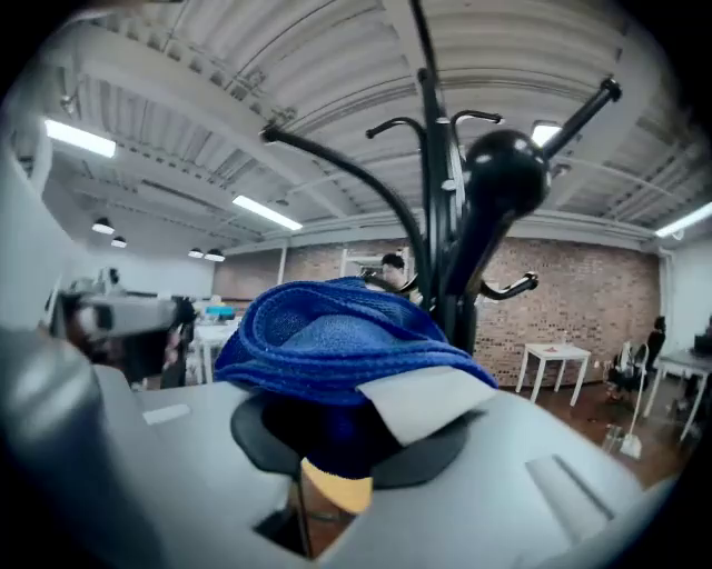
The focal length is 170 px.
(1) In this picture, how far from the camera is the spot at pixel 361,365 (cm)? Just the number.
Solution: 6.4
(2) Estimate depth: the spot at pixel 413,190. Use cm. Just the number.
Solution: 224.6
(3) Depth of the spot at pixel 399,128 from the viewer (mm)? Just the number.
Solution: 1253
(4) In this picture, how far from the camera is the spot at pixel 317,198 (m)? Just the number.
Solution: 2.136
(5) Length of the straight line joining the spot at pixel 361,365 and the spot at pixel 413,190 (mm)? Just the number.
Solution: 2718
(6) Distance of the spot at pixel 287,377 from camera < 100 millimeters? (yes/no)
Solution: Yes.
